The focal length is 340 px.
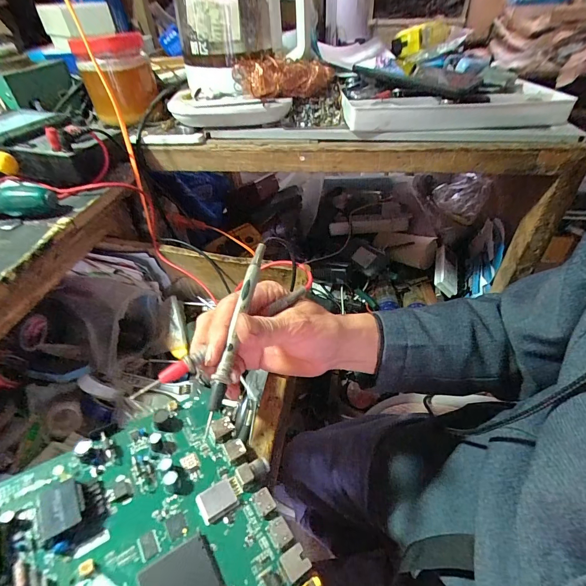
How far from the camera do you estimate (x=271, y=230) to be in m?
0.871

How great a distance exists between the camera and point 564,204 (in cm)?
42.3

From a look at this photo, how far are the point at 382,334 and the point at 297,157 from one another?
260mm

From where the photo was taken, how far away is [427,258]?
2.344 feet

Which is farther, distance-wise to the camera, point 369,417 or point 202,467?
point 369,417

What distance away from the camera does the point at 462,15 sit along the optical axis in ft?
7.063

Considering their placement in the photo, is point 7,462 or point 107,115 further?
point 107,115

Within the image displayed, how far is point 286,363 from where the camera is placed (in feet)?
0.989

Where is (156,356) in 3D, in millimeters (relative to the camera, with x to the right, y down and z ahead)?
(-177, 82, 437)

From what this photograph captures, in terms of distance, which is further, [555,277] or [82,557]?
[555,277]

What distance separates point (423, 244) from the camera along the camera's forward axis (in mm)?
710

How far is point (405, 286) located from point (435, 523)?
0.486 metres

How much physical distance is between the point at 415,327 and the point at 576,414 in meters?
0.138

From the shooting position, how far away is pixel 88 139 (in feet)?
1.248

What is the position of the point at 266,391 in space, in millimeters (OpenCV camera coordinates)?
(-24, 89, 304)

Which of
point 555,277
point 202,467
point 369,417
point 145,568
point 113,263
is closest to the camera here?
point 145,568

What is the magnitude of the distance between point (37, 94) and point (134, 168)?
0.740 ft

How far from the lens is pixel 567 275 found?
27.1cm

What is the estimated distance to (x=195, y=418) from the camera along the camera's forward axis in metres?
0.280

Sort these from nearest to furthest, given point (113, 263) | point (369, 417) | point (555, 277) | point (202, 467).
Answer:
point (202, 467)
point (555, 277)
point (113, 263)
point (369, 417)

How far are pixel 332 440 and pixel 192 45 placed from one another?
0.578 m

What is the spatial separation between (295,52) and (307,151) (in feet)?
0.599

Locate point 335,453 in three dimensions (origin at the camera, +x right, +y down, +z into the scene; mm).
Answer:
(60, 225, 470)
